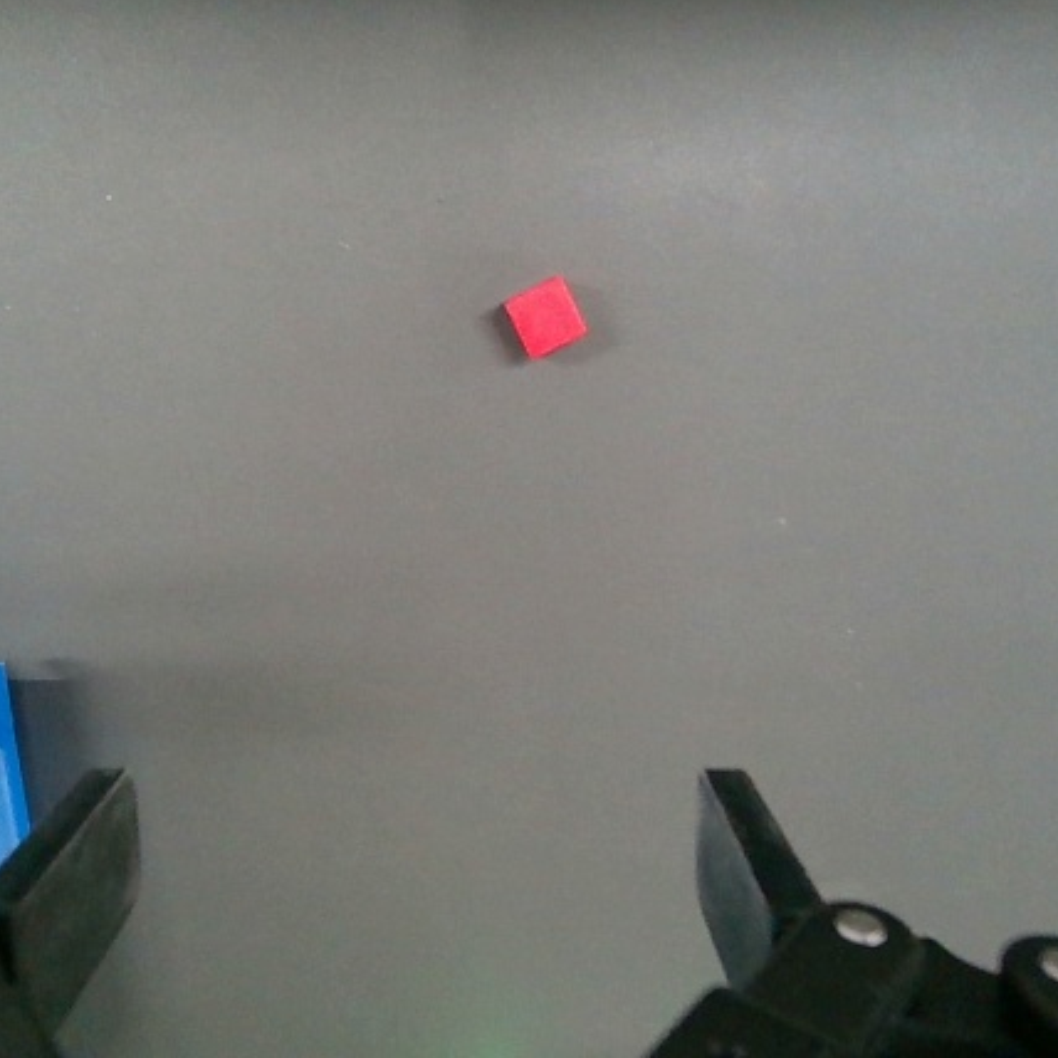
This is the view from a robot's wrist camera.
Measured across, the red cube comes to 3.6 cm.
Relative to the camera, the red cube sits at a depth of 54.1 cm.
